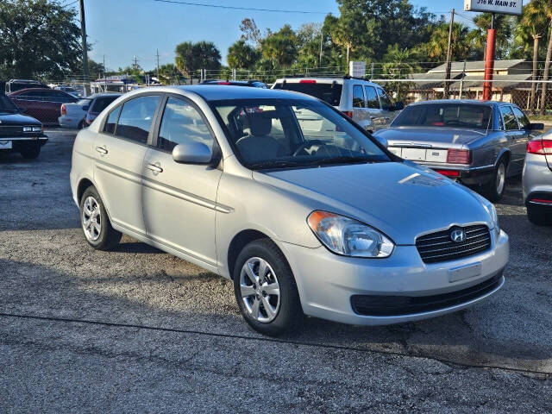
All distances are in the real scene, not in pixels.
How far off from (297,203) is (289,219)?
0.12 meters

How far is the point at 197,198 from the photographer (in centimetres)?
426

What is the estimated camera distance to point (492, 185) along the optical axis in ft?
27.5

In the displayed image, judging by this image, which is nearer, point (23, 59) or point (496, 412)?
point (496, 412)

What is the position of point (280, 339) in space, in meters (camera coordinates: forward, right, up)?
(3.79, 0.03, -0.87)

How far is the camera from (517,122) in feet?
31.8

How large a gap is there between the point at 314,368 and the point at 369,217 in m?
0.96

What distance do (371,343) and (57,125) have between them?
21.6m

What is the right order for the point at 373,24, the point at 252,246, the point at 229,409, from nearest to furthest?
the point at 229,409 < the point at 252,246 < the point at 373,24

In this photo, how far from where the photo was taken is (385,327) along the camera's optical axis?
4.05 meters

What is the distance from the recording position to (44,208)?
778 centimetres

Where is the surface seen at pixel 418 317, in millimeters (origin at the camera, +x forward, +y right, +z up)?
(3516, 872, -677)

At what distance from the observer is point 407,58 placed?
44.7 m

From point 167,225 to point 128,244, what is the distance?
158 centimetres

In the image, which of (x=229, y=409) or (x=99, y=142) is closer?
(x=229, y=409)

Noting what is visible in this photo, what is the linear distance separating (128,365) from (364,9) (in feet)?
234

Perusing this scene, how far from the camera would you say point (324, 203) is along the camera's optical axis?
142 inches

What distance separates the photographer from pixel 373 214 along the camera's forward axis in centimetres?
355

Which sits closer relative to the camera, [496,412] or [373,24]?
[496,412]

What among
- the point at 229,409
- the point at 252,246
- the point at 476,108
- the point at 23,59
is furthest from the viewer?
the point at 23,59

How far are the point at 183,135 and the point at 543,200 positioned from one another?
4100 mm

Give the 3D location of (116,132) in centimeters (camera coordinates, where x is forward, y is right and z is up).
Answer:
(542, -151, 70)

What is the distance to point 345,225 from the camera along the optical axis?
137 inches
